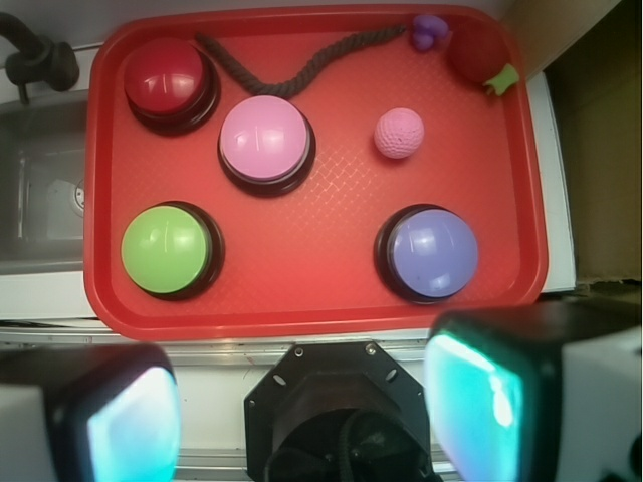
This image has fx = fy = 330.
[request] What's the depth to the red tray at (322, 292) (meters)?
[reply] 0.310
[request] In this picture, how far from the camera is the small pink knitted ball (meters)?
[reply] 0.298
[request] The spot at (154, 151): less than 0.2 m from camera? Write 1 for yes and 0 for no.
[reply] 0
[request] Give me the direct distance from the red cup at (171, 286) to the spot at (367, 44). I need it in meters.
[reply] Can't see any red cup
